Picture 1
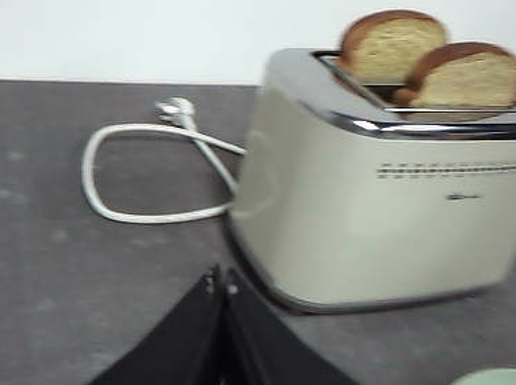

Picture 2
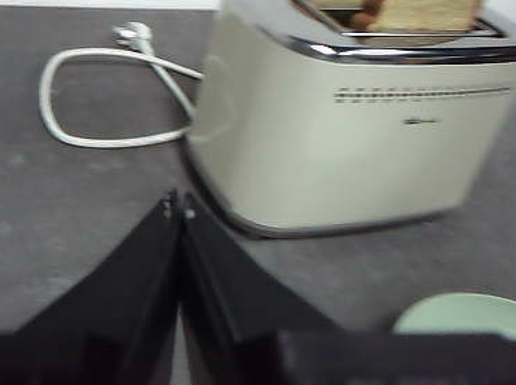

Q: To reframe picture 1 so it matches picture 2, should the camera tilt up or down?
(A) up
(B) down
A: (B) down
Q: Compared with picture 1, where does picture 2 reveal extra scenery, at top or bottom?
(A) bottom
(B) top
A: (A) bottom
